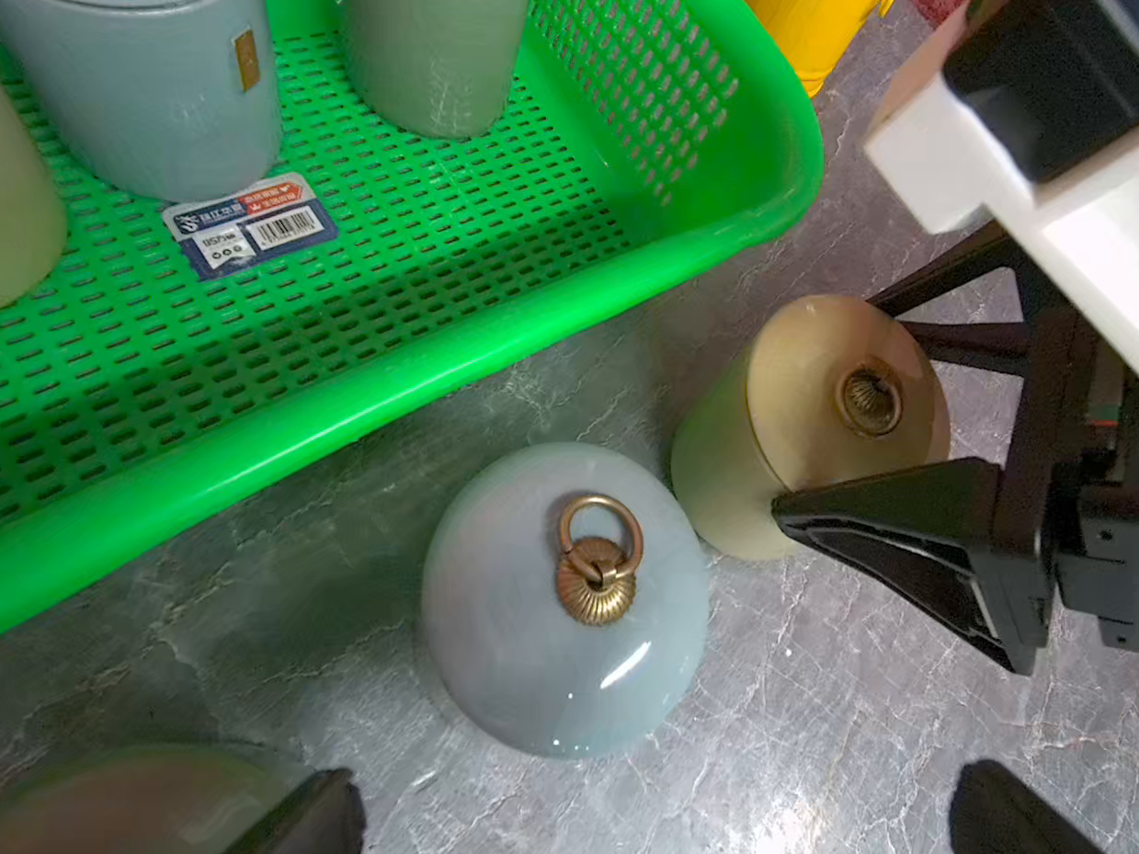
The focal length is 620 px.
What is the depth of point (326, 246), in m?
0.263
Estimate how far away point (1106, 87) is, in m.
0.100
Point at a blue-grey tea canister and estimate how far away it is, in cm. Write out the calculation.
Position in the image: (567, 588)
Edges: (422, 601), (708, 601)
Size in pixels = 708 - 422 = 286 px
Real size ≈ 7.7 cm
Depth = focal length · real size / size in pixels = 620 · 7.7 / 286 = 16.7 cm
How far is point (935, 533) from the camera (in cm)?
15.4
